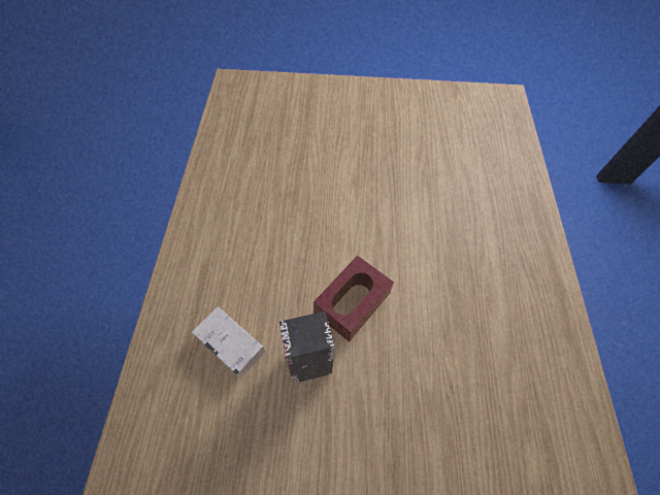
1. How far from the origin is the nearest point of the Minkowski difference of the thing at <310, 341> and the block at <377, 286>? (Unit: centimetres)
2.6
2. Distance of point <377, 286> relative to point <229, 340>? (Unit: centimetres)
23.5
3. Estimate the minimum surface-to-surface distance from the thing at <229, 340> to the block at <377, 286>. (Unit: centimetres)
9.5
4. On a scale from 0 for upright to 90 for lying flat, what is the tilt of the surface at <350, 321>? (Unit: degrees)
89
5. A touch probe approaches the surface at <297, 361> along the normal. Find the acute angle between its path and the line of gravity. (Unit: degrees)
89
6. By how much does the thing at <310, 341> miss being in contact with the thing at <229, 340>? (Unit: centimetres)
3.3
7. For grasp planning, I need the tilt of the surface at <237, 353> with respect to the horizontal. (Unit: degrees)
0
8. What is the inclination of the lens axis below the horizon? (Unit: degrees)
60
